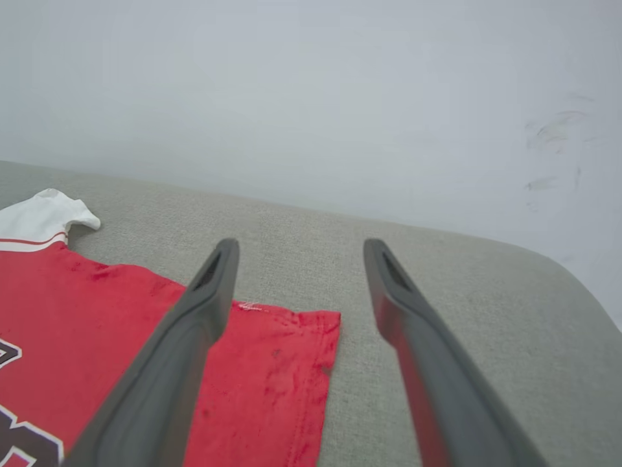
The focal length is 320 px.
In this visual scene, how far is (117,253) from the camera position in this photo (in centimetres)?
32.0

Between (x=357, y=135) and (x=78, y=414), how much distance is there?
20.68 inches

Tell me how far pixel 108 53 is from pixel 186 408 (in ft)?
2.346

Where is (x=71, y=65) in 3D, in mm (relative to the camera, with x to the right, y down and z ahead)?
(-476, -335, 585)

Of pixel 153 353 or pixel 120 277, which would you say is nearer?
pixel 153 353

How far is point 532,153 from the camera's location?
529 millimetres

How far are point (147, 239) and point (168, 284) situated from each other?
9.5 cm

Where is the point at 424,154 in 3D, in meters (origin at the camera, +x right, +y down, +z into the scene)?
(0.197, -0.139, 0.561)

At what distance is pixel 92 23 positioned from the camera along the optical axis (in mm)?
533

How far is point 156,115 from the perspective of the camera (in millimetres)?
610

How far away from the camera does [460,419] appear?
59mm

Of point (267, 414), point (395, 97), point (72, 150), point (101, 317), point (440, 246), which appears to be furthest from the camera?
point (72, 150)

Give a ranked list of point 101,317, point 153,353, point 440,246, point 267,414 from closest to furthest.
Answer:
point 153,353 → point 267,414 → point 101,317 → point 440,246

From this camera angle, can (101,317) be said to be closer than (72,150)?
Yes

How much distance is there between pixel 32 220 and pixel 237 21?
0.416m

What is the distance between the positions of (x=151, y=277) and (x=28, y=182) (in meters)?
0.339

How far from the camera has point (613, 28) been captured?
16.57 inches

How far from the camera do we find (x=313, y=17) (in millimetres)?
474

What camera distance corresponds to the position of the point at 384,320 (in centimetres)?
8.6

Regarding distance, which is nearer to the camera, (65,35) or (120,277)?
(120,277)

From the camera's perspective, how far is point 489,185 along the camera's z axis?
22.47 inches

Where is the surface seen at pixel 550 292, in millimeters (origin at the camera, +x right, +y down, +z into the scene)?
(269, 66, 360)

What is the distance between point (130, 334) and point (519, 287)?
39.2cm
